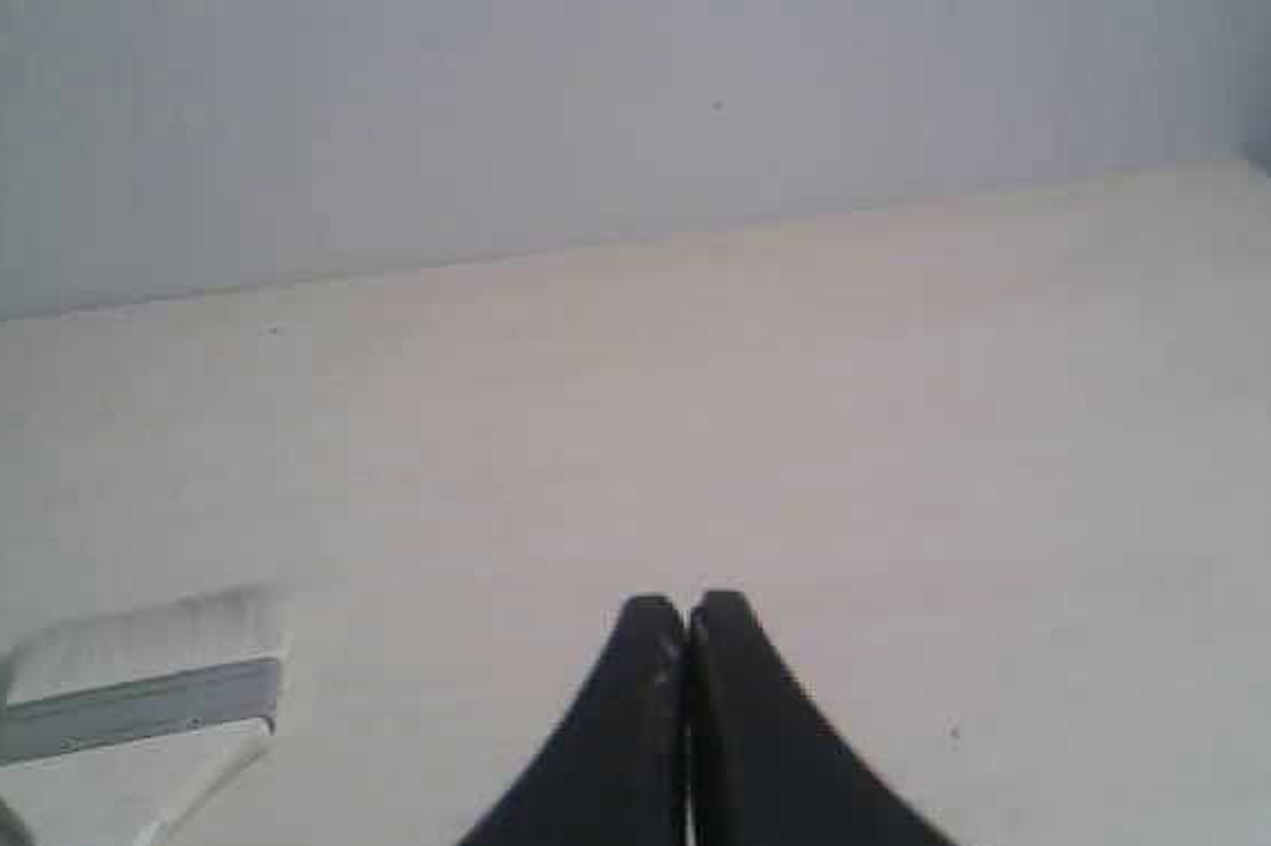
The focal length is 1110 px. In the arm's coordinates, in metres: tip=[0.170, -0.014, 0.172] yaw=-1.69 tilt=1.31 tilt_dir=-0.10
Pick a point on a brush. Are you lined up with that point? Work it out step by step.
Brush: pixel (122, 736)
Spot straight below the gripper: below the picture
Error right in the picture ≈ -0.201 m
Error up in the picture ≈ 0.162 m
Picture right, in the arm's axes = (cos(yaw), sin(yaw)) = (cos(-1.69), sin(-1.69)) = (-0.119, -0.993)
Picture up, in the arm's axes = (-sin(yaw), cos(yaw)) = (0.993, -0.119)
Move = error right · picture right + error up · picture up = -0.201 · (-0.119, -0.993) + 0.162 · (0.993, -0.119) = (0.185, 0.180) m
Goal = tip + move = (0.170, -0.014) + (0.185, 0.180) = (0.355, 0.166) m
Distance to move = √(0.185² + 0.180²) = 0.258 m
Lined up (within 0.02 m)? 0.258 ≥ 0.02, so no
